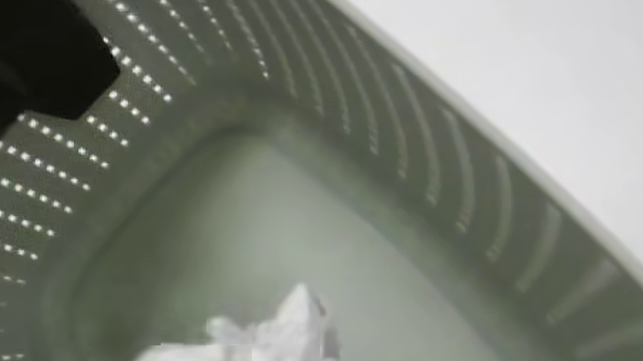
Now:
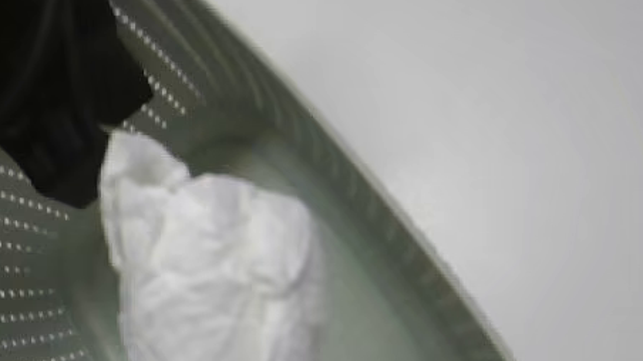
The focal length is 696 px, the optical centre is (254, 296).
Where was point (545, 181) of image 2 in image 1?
[633, 155]
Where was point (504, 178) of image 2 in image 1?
[578, 157]
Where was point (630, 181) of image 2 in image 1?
out of view
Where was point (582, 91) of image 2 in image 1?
out of view
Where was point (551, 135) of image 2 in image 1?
[632, 99]
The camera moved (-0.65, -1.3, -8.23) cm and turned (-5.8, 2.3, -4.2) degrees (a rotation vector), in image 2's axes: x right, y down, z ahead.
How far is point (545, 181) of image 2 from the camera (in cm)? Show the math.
In image 1: (633, 155)
Lens distortion: small
With the camera's turn undone = (633, 155) rotated by (5.8, -2.3, 4.2) degrees = (618, 111)
Shift in x = 618 - 545 = 73 px
Pixels from centre = 618 - 254 = 364 px
Depth = (focal length · move right - pixels from centre · move ahead) / shift = (696 · (-0.65) - 364 · (-8.23)) / 73 = (-452.4 - (-2995.72)) / 73 = 2543.32 / 73 = 34.8 cm
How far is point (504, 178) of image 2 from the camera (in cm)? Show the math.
In image 1: (578, 157)
Lens distortion: small
With the camera's turn undone = (578, 157) rotated by (5.8, -2.3, 4.2) degrees = (564, 109)
Shift in y = 109 - 178 = -69 px
Pixels from centre = 109 - 296 = -187 px
Depth = (focal length · move down - pixels from centre · move ahead) / shift = (696 · (-1.3) - (-187) · (-8.23)) / (-69) = (-904.8 - 1539.01) / (-69) = -2443.81 / (-69) = 35.4 cm
